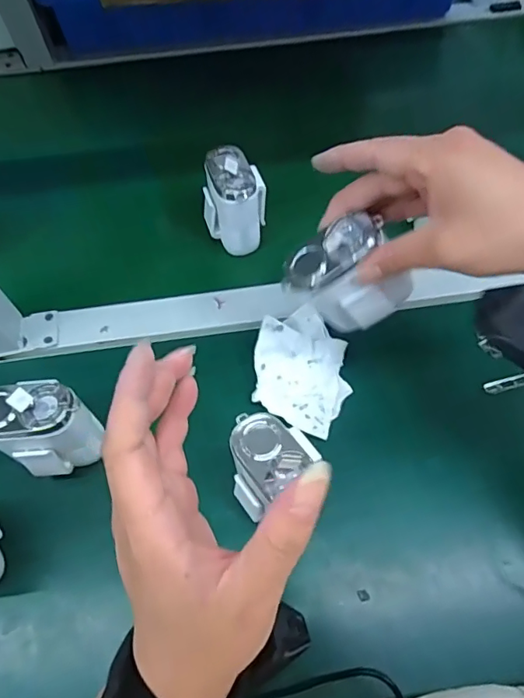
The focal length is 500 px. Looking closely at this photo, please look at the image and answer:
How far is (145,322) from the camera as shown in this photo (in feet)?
1.506

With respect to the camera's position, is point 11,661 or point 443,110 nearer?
point 11,661

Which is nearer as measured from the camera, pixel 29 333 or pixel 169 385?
pixel 169 385

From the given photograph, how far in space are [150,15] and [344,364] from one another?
545mm

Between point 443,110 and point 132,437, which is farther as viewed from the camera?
point 443,110

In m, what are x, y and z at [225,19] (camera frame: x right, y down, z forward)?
(-0.048, -0.441, 0.665)

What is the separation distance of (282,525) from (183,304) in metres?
0.313

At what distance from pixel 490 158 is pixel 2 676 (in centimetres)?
43.2

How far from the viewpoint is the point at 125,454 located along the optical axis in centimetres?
19.3

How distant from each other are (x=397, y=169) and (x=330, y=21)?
536 millimetres

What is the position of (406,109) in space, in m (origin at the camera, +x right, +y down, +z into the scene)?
(0.225, -0.371, 0.772)

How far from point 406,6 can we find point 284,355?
563 millimetres

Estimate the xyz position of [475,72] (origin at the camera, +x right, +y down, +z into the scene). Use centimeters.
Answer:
(32.0, -41.4, 74.5)

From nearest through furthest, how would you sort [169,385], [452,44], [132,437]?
[132,437] → [169,385] → [452,44]

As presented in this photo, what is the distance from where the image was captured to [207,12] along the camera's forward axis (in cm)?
65.3

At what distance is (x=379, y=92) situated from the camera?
76.3 centimetres

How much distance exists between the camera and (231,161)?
43.1cm

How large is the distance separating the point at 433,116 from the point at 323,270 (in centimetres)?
59.7

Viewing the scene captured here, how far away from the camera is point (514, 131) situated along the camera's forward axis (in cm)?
75.8

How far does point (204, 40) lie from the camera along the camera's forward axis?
0.682 m

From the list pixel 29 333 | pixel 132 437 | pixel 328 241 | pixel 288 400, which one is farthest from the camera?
pixel 29 333

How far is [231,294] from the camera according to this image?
0.467 metres

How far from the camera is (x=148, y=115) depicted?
72.7cm
